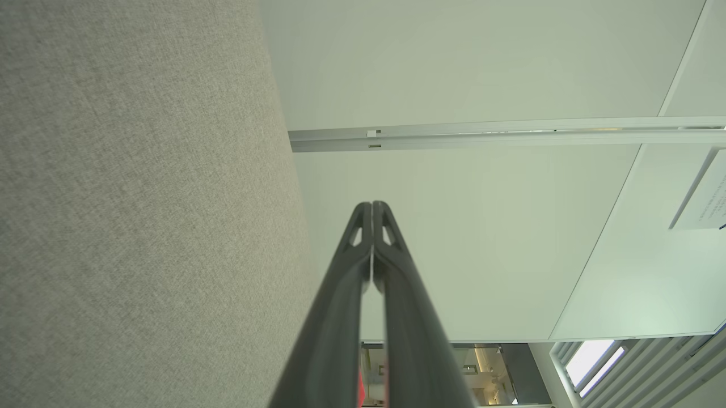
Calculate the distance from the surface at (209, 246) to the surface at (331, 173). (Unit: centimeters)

about 62.3 centimeters

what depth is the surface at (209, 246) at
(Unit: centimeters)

about 21.9 centimeters

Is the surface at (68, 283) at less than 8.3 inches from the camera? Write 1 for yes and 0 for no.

1

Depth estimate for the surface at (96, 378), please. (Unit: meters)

about 0.132 meters

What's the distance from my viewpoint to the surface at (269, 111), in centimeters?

about 35.1 centimeters

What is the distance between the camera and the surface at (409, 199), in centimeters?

about 87.3 centimeters

